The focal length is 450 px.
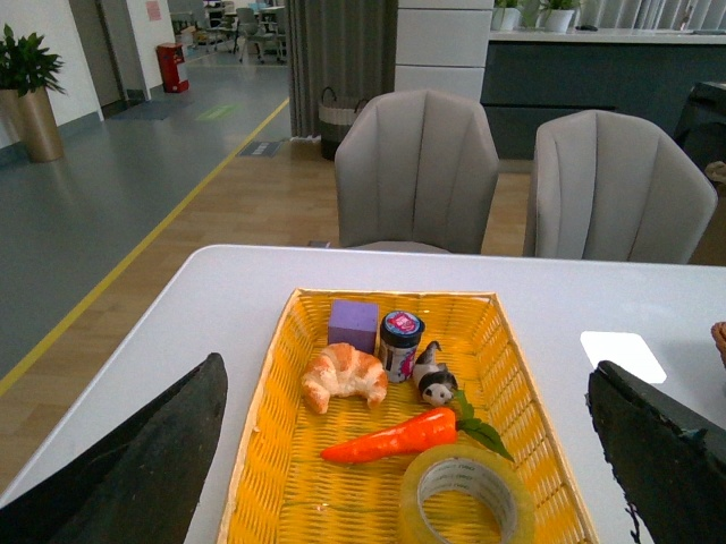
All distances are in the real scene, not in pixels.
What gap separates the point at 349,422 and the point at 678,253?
3.400 feet

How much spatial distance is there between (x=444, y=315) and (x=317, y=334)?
0.171m

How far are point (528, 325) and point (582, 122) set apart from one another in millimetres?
708

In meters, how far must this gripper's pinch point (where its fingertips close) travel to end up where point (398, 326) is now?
0.397

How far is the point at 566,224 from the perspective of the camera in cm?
113.5

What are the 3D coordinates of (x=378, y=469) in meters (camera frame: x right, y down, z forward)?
(0.015, 0.186, 0.438)

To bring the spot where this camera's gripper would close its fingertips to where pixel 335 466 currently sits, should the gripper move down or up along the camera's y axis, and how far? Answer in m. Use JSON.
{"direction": "down", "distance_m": 0.162}

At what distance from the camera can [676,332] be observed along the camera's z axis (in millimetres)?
653

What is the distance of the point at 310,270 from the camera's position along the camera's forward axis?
0.793 m

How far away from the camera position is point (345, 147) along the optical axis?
48.04 inches

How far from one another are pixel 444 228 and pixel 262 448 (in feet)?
3.410

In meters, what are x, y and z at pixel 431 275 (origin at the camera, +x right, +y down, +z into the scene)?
(0.119, -0.004, 0.778)

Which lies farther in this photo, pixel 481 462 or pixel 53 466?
pixel 53 466

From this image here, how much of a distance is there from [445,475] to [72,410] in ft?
1.406

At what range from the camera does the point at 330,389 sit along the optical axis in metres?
0.487

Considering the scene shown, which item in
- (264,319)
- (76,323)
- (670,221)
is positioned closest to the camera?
(264,319)

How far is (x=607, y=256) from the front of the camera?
3.944 ft

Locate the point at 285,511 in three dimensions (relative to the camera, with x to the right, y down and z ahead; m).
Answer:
(-0.068, 0.206, 0.397)

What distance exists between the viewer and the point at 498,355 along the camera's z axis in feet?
1.749

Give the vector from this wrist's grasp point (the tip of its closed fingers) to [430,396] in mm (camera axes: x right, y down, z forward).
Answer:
(64, 106, 385)

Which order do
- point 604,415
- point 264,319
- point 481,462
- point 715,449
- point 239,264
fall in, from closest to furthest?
point 715,449 < point 604,415 < point 481,462 < point 264,319 < point 239,264

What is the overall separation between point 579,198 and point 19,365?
1.889 m

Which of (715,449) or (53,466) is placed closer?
(715,449)

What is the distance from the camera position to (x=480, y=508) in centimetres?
40.6

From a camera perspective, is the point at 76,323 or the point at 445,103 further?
the point at 76,323

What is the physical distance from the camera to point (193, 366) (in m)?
0.582

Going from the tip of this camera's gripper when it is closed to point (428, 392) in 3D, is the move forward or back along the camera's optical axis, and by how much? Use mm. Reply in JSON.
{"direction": "forward", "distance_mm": 388}
